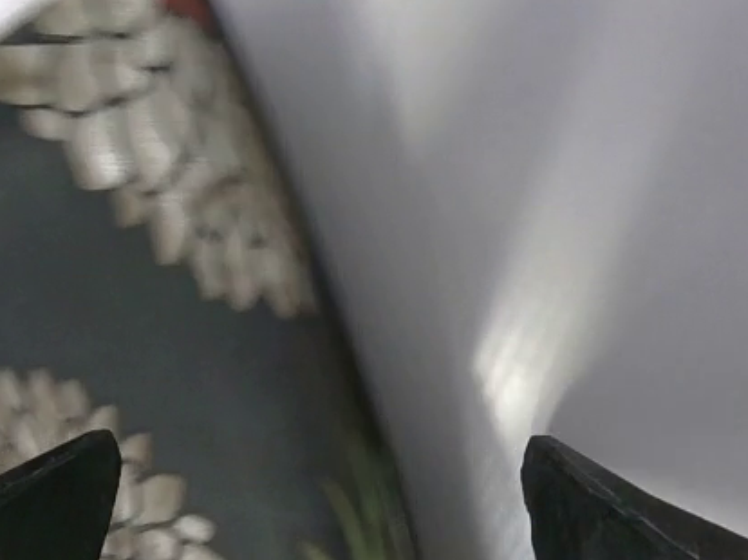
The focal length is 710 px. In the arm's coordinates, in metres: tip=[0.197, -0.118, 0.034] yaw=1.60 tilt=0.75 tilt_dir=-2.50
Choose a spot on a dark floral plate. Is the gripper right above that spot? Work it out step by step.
Dark floral plate: at (62, 252)
Spot straight below the gripper: (333, 439)
Offset right in the image ~ -0.074 m
Offset up in the image ~ 0.037 m
Image right, in the arm's axes = (cos(yaw), sin(yaw)) = (cos(1.60), sin(1.60)) = (-0.029, 1.000)
Image up, in the arm's axes = (-sin(yaw), cos(yaw)) = (-1.000, -0.029)
Move = offset right * image right + offset up * image up = -0.074 * (-0.029, 1.000) + 0.037 * (-1.000, -0.029) = (-0.035, -0.075) m
New position = tip + move = (0.197, -0.118) + (-0.035, -0.075) = (0.162, -0.193) m
Length of the move = sqrt((-0.035)**2 + (-0.075)**2) = 0.083 m
Lined up (within 0.02 m)? 0.083 >= 0.02, so no
